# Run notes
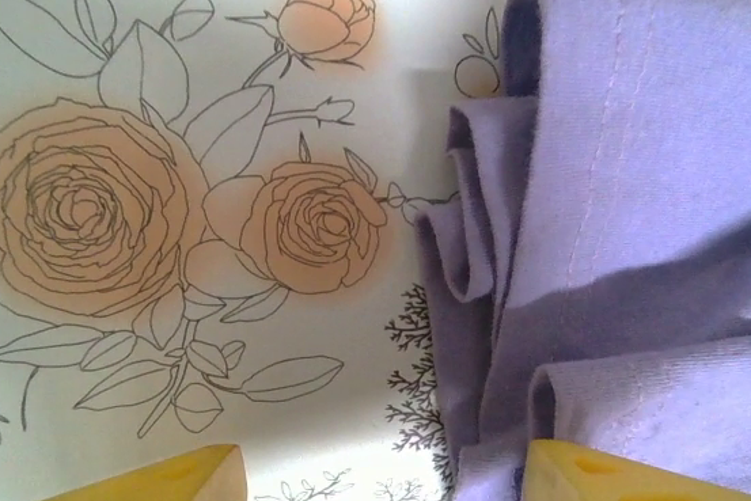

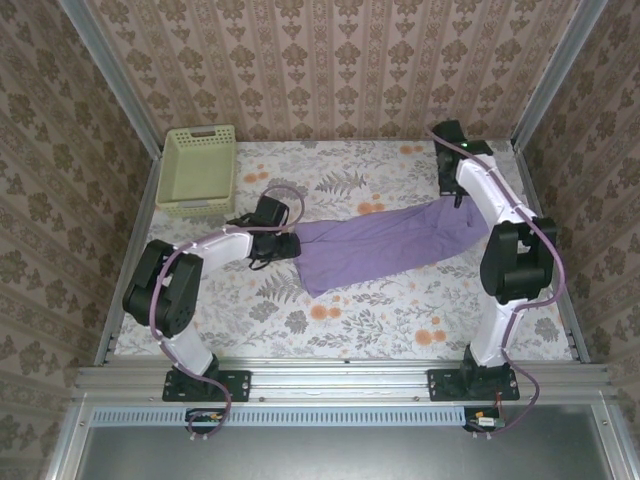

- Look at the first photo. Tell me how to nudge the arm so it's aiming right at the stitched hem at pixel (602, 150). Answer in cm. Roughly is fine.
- 4 centimeters to the right; 5 centimeters up
